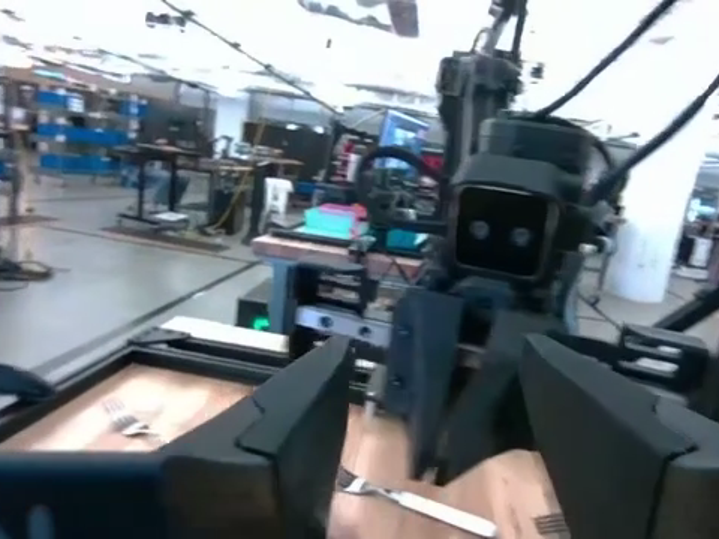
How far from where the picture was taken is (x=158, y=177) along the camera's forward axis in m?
5.808

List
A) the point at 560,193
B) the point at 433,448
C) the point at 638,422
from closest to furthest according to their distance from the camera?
the point at 638,422 < the point at 433,448 < the point at 560,193

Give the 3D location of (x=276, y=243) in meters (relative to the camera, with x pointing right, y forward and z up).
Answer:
(-0.280, 1.695, 0.090)

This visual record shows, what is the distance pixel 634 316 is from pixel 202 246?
4.347 metres

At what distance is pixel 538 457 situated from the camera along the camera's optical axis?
522 mm

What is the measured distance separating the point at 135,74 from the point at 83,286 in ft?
9.457

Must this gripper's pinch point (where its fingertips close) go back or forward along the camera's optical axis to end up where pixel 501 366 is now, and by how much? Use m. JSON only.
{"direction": "forward", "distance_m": 0.067}

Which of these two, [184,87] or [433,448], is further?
[184,87]

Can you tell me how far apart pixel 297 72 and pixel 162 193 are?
2.129 meters

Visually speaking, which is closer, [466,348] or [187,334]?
[466,348]

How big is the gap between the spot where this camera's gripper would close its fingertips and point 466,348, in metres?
0.105

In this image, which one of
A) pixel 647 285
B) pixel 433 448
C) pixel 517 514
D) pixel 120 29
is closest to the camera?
pixel 433 448

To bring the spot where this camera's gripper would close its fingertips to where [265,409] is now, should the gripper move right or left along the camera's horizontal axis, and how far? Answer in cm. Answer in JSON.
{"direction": "left", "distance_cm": 3.2}

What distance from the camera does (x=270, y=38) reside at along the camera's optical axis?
5.166 metres

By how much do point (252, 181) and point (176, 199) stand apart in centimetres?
99.6

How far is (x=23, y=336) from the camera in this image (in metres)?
2.692

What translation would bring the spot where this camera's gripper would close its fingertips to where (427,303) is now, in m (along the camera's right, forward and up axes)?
(0.009, 0.092, 0.006)

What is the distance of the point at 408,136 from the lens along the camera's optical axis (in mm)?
2611

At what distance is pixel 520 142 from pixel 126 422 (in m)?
0.464

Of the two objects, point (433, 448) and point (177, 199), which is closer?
point (433, 448)

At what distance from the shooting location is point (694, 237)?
16.200 feet

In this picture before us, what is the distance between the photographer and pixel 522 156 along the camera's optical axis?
0.258m

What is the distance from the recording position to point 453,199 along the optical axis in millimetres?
215

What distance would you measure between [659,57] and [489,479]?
5013 millimetres

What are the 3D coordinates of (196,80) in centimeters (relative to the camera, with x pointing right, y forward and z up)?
(-173.5, 537.8, 204.0)

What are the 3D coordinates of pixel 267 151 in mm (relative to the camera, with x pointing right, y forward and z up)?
(-993, 5419, 1286)

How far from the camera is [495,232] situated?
0.214 meters
